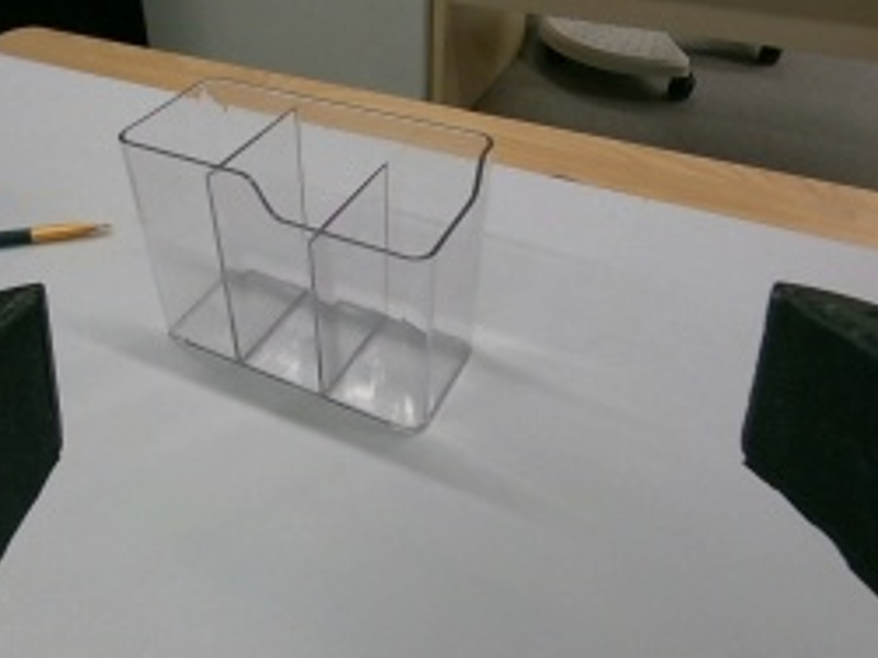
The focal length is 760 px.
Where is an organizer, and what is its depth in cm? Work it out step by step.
Position in the image: (309, 197)
Edges: (143, 218), (475, 288)
Size in the image = sqrt((475 - 143)^2 + (288 - 218)^2) = 339 px
Physical size: about 13.0 cm
Depth = focal length * physical size / size in the image = 760 * 13.0 / 339 = 29.1 cm
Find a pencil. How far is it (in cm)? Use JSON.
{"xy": [36, 236], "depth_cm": 40.3}
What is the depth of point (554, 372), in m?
0.312
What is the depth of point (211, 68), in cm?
62.7
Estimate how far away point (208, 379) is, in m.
0.319
